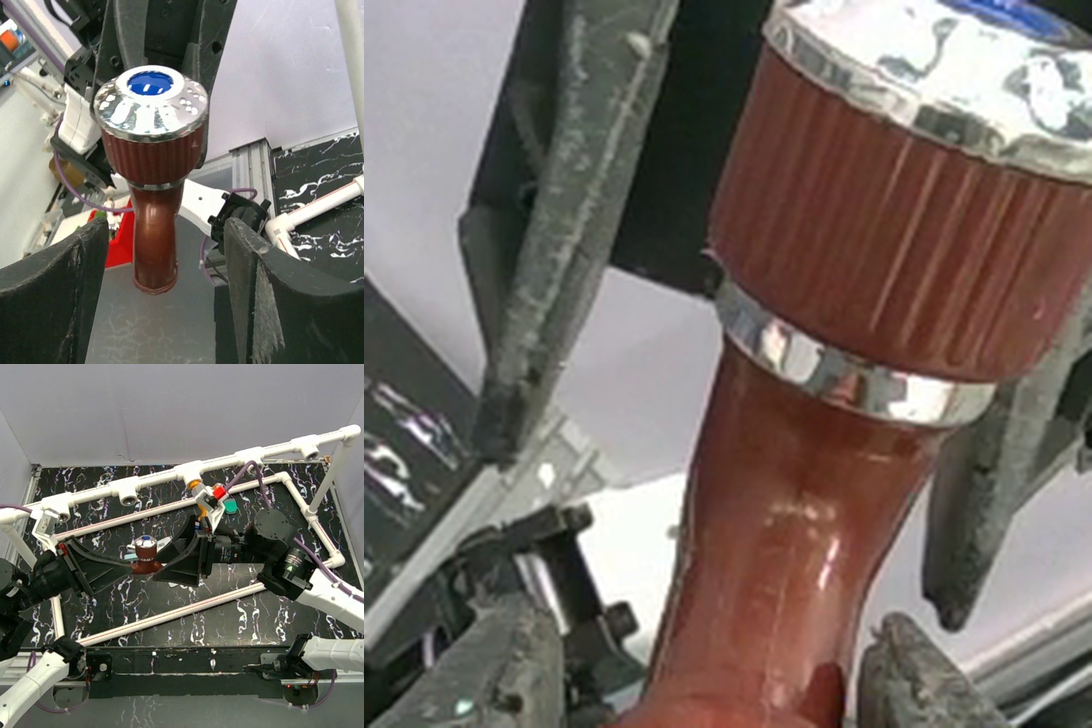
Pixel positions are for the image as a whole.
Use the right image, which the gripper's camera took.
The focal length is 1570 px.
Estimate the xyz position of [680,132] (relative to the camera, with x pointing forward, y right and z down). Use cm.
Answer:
(24.8, -0.7, -3.6)

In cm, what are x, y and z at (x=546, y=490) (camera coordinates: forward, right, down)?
(89.3, -10.3, 7.3)

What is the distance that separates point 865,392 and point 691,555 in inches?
0.93

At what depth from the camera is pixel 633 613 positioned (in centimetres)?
60.1

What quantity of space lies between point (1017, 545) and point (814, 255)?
790 millimetres

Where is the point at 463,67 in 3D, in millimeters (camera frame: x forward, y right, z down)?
(859, -143, -160)

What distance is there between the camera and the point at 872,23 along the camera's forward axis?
0.136m

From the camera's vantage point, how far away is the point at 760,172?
0.455ft

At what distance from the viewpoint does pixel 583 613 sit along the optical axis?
0.602m

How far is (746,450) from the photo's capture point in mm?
145

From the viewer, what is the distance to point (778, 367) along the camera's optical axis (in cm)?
14.1

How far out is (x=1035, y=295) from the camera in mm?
137

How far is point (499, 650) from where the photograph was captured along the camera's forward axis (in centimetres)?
12.7

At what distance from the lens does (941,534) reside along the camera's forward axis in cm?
20.0
